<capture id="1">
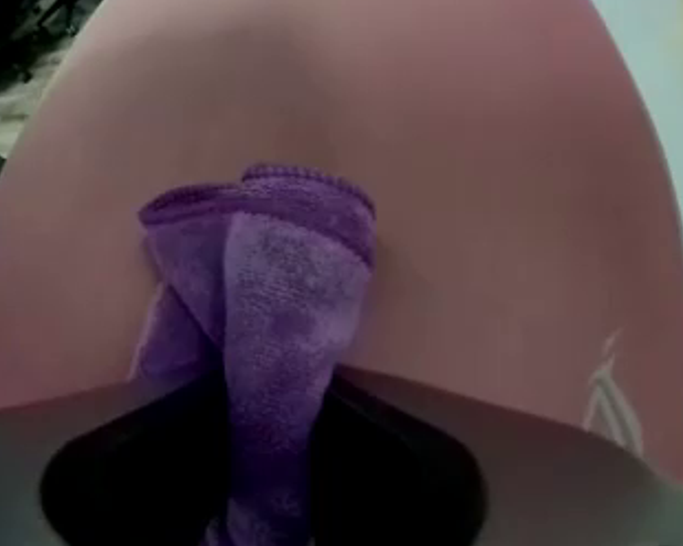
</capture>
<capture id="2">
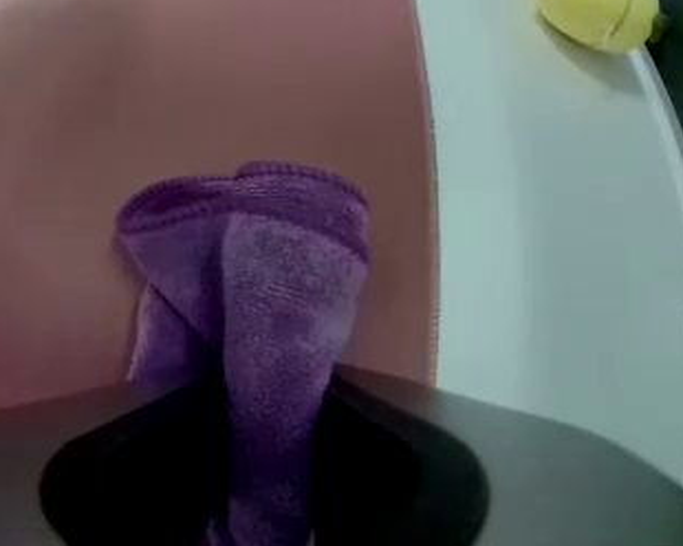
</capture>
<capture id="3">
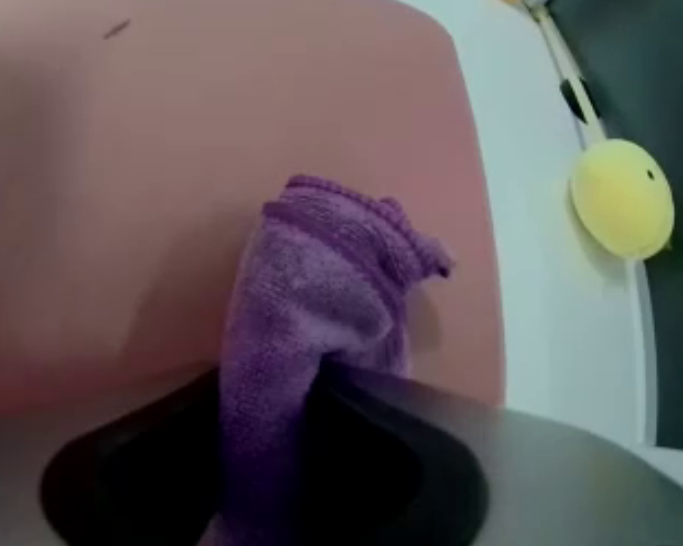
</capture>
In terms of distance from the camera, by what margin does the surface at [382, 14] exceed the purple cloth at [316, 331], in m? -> 0.109 m
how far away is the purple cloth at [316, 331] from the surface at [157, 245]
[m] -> 0.069 m
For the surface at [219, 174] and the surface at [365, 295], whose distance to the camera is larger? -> The surface at [219, 174]
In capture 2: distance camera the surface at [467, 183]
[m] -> 0.150 m
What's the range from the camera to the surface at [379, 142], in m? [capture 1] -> 0.143 m
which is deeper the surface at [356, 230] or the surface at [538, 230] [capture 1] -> The surface at [538, 230]
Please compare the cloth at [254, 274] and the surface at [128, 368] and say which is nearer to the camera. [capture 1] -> The cloth at [254, 274]
